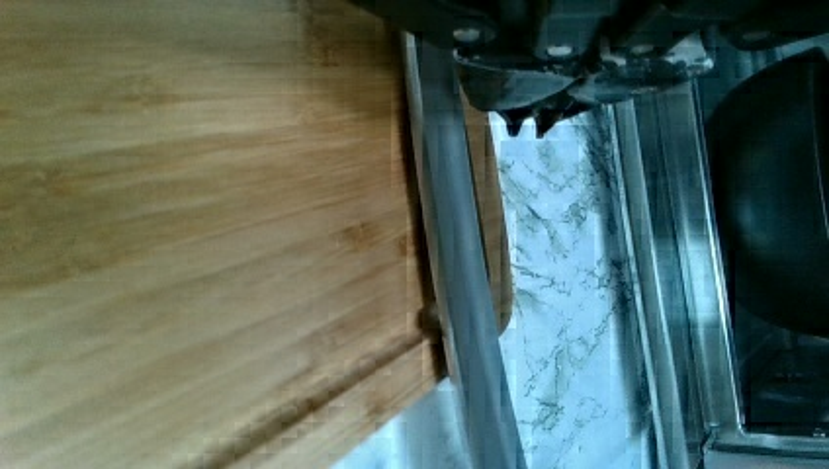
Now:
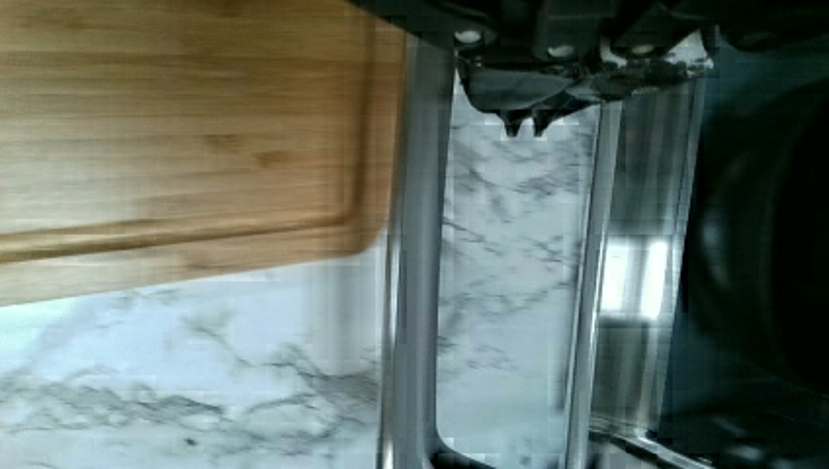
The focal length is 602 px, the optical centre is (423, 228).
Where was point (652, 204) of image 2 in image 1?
[686, 204]
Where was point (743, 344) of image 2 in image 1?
[797, 314]
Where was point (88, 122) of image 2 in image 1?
[213, 246]
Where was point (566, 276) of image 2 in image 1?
[612, 300]
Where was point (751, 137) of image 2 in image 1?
[753, 122]
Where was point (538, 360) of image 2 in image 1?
[617, 395]
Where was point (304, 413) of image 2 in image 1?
out of view
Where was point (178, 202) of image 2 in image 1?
[335, 331]
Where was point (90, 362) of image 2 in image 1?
out of view
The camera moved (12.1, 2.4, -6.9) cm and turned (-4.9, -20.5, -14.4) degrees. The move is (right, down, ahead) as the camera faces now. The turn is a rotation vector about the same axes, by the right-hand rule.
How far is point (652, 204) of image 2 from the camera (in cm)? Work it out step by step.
Same point in image 1: (686, 204)
Lens distortion: small
With the camera's turn undone = (686, 204) rotated by (4.9, 20.5, 14.4) degrees = (1009, 256)
Parallax in x = 1009 − 652 = 357 px
Pixels from centre = 1009 − 423 = 586 px
Depth = (focal length × move right − pixels from centre × move ahead) / parallax = (602 × 12.1 − 586 × (-6.9)) / 357 = (7284.2 − (-4043.4)) / 357 = 11327.6 / 357 = 31.7 cm
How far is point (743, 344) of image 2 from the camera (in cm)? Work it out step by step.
Same point in image 1: (797, 314)
Lens distortion: small
With the camera's turn undone = (797, 314) rotated by (4.9, 20.5, 14.4) degrees = (1141, 438)
Parallax in x = 1141 − 743 = 398 px
Pixels from centre = 1141 − 423 = 718 px
Depth = (focal length × move right − pixels from centre × move ahead) / parallax = (602 × 12.1 − 718 × (-6.9)) / 398 = (7284.2 − (-4954.2)) / 398 = 12238.4 / 398 = 30.7 cm
